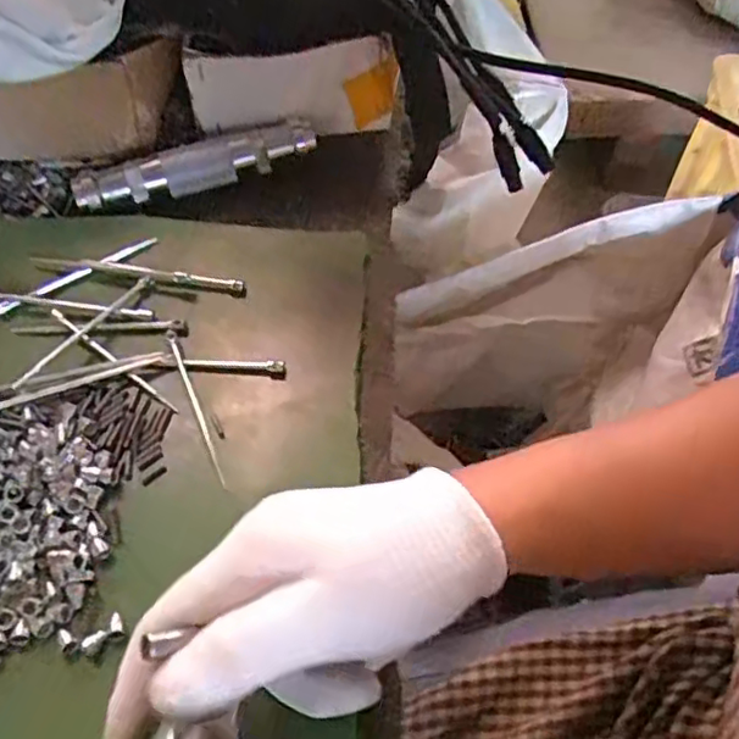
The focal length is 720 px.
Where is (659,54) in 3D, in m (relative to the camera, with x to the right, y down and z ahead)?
(0.454, -0.494, 1.129)

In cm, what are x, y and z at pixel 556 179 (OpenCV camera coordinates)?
(30.8, -31.2, 118.3)

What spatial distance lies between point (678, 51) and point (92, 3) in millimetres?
1049

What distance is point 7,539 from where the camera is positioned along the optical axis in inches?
11.95

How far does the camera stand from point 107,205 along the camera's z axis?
408 millimetres

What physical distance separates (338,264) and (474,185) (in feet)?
0.809

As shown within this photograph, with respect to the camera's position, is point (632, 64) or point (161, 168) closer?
point (161, 168)

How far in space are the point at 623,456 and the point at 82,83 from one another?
344 millimetres

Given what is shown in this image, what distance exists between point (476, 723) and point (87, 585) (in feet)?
0.745

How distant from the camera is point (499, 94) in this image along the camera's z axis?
38.4 centimetres

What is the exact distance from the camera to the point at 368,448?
342 mm

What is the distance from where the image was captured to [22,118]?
1.343ft

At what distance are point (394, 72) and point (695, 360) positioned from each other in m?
0.326

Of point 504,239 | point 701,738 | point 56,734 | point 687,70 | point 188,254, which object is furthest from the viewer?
point 687,70

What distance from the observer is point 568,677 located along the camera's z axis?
408 millimetres

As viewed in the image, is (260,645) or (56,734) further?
(56,734)

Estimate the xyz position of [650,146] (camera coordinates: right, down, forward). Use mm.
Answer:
(452, -358, 1159)

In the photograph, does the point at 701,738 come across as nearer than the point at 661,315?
Yes

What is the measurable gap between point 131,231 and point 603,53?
0.981 meters

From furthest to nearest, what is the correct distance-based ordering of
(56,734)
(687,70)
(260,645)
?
(687,70), (56,734), (260,645)

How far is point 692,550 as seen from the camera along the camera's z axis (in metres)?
0.328

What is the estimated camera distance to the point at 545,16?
1.364m

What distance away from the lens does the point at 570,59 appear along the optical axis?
1109 millimetres
